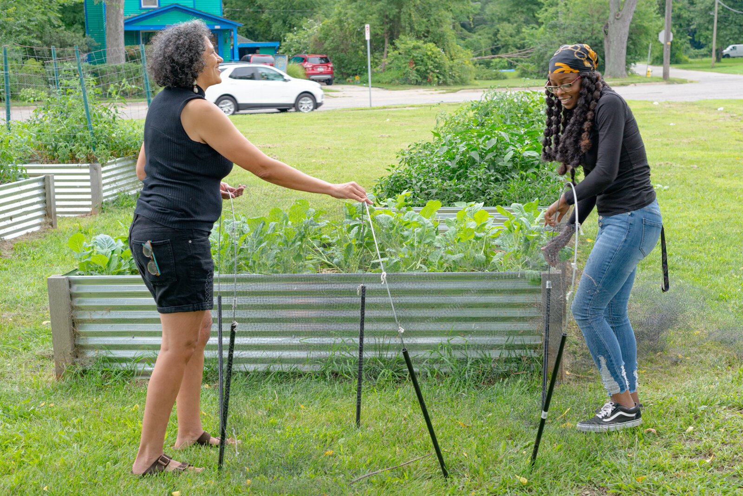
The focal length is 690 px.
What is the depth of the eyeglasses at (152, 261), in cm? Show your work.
Opposite edges: (146, 241), (156, 276)
True size ≈ 14.9 cm
Size in the image = √((156 - 146)² + (276 - 241)²) = 36 px
Depth = focal length · true size / size in the image = 690 · 14.9 / 36 = 285.6 cm
